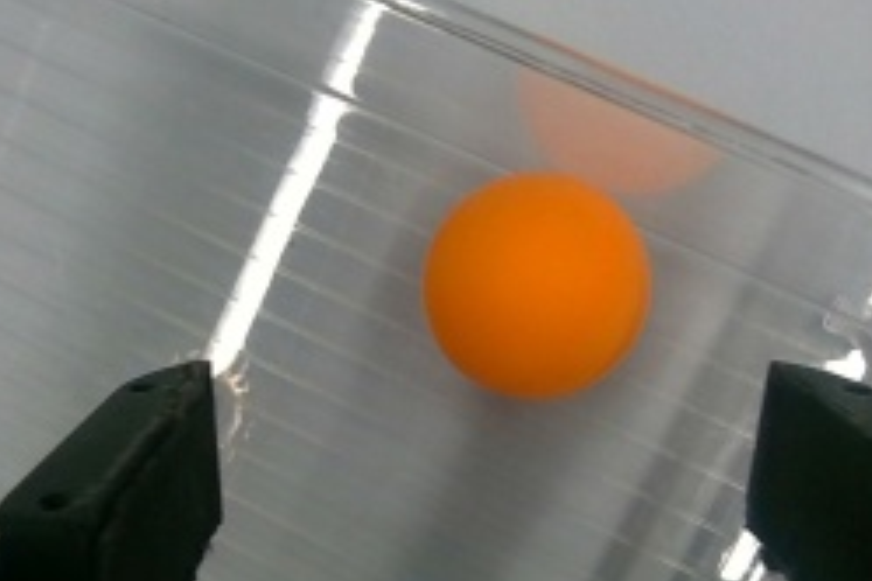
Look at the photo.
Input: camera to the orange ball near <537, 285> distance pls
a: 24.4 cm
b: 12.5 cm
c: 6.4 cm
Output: b
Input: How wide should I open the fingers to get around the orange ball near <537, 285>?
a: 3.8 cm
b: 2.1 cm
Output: a
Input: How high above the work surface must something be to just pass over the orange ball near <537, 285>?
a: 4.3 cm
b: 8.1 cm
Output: a
